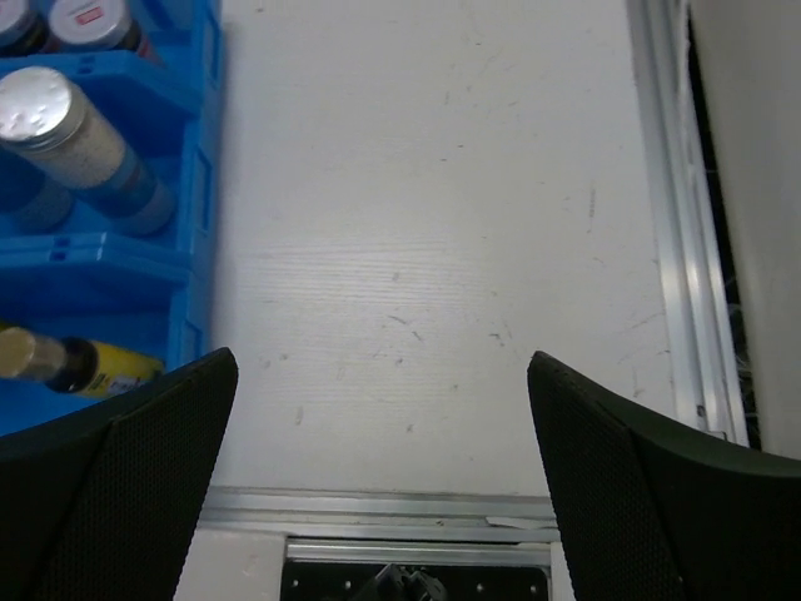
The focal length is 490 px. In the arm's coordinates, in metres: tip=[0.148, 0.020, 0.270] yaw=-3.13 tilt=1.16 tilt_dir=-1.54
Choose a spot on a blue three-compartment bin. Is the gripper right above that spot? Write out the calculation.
Blue three-compartment bin: at (84, 281)
Going straight down, the gripper lands at: (406, 415)
Error right in the picture: about -0.233 m
Error up in the picture: about 0.090 m
Picture right, in the arm's axes = (cos(yaw), sin(yaw)) = (cos(-3.13), sin(-3.13)) = (-1.000, -0.012)
Picture up, in the arm's axes = (-sin(yaw), cos(yaw)) = (0.012, -1.000)
Move = error right * picture right + error up * picture up = -0.233 * (-1.000, -0.012) + 0.090 * (0.012, -1.000) = (0.234, -0.087) m
Target = tip + move = (0.148, 0.020) + (0.234, -0.087) = (0.382, -0.067) m
Distance to move = sqrt(0.234^2 + (-0.087)^2) = 0.250 m
Lined up (within 0.02 m)? 0.250 >= 0.02, so no
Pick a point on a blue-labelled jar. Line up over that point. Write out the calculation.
Blue-labelled jar: at (51, 124)
Going straight down, the gripper lands at: (406, 415)
Error right in the picture: about -0.219 m
Error up in the picture: about 0.169 m
Picture right, in the arm's axes = (cos(yaw), sin(yaw)) = (cos(-3.13), sin(-3.13)) = (-1.000, -0.012)
Picture up, in the arm's axes = (-sin(yaw), cos(yaw)) = (0.012, -1.000)
Move = error right * picture right + error up * picture up = -0.219 * (-1.000, -0.012) + 0.169 * (0.012, -1.000) = (0.221, -0.166) m
Target = tip + move = (0.148, 0.020) + (0.221, -0.166) = (0.369, -0.146) m
Distance to move = sqrt(0.221^2 + (-0.166)^2) = 0.276 m
Lined up before the move (within 0.02 m)? 0.276 >= 0.02, so no
